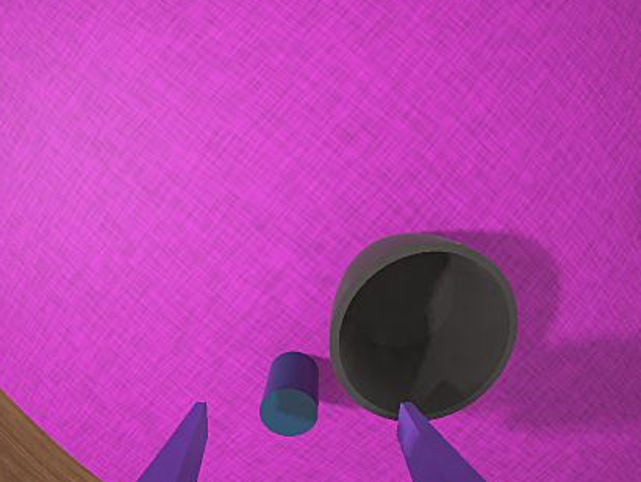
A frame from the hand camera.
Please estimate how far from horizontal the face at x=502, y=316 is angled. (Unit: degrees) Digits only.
87
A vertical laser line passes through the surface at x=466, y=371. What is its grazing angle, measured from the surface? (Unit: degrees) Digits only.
4
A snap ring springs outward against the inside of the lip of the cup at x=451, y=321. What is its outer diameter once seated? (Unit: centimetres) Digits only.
7.3
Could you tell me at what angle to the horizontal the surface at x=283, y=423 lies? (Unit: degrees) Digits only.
0
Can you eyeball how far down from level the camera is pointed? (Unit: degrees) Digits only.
80
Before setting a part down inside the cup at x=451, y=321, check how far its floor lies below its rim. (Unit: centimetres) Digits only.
6.0
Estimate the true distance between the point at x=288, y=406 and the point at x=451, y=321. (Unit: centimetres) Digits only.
9.7
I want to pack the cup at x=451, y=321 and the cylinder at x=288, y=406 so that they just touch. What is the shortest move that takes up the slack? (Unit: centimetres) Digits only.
2.3
